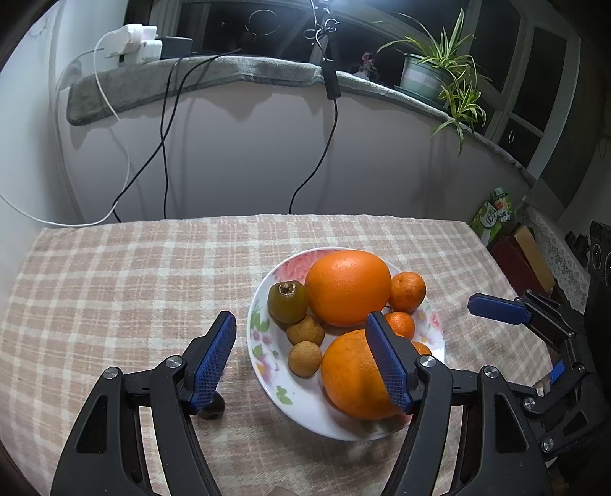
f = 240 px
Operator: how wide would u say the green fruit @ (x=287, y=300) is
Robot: 3.0 cm
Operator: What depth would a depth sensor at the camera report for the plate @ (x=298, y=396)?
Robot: 14.1 cm
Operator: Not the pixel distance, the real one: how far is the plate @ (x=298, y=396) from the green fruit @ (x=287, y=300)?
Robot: 7.0 cm
